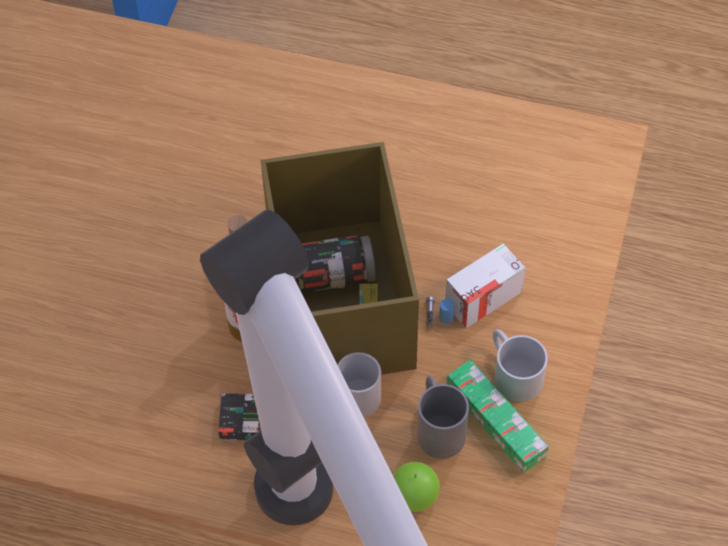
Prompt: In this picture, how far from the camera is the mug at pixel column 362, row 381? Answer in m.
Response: 2.73 meters.

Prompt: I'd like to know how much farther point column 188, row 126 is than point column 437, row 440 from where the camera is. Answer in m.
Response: 0.40 meters.

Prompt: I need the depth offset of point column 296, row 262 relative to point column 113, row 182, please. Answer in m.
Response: -0.85 meters.

